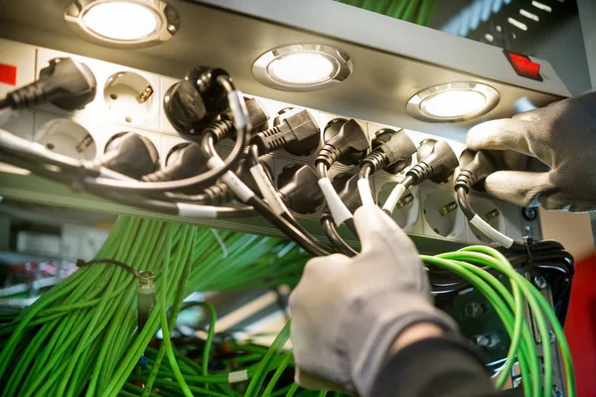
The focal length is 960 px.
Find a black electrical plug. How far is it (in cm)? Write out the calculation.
Pixel: (290, 135)
Edge pixels: (253, 144), (318, 128)
Span in pixels = √((318 - 253)² + (144 - 128)²) = 67 px
True span ≈ 5.2 cm
Distance = focal length × true span / span in pixels = 960 × 5.2 / 67 = 74.5 cm
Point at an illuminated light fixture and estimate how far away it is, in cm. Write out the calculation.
Pixel: (302, 67)
Edge pixels: (252, 69), (352, 65)
Span in pixels = √((352 - 252)² + (69 - 65)²) = 100 px
True span ≈ 7.8 cm
Distance = focal length × true span / span in pixels = 960 × 7.8 / 100 = 74.9 cm
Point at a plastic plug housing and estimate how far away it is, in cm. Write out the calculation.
Pixel: (58, 86)
Edge pixels: (7, 99), (94, 77)
Span in pixels = √((94 - 7)² + (99 - 77)²) = 90 px
True span ≈ 6.3 cm
Distance = focal length × true span / span in pixels = 960 × 6.3 / 90 = 67.2 cm
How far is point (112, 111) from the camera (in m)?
0.71
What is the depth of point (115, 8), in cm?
68.2
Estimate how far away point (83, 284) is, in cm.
77.4
